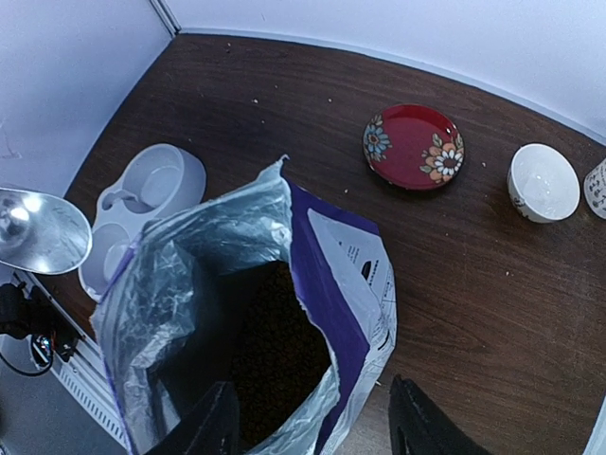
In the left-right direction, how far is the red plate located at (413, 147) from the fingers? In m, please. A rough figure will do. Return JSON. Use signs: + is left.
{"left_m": -0.16}
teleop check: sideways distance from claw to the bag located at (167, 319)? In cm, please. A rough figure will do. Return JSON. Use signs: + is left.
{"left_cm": 9}
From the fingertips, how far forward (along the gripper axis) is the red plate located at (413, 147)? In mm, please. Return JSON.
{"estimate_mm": 415}
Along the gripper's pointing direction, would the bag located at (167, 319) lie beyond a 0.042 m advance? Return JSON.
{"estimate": true}
